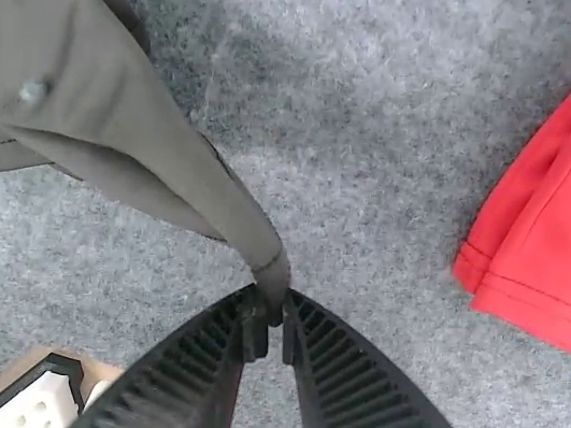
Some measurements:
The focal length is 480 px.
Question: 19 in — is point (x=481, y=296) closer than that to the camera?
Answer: yes

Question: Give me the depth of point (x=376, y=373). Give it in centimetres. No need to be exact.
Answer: about 10 cm

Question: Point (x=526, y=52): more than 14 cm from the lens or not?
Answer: yes

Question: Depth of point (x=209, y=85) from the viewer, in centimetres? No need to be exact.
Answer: about 20 cm

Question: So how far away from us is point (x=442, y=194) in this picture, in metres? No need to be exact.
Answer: about 0.22 m

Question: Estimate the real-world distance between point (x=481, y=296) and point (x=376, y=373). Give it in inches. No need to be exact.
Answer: about 5 in

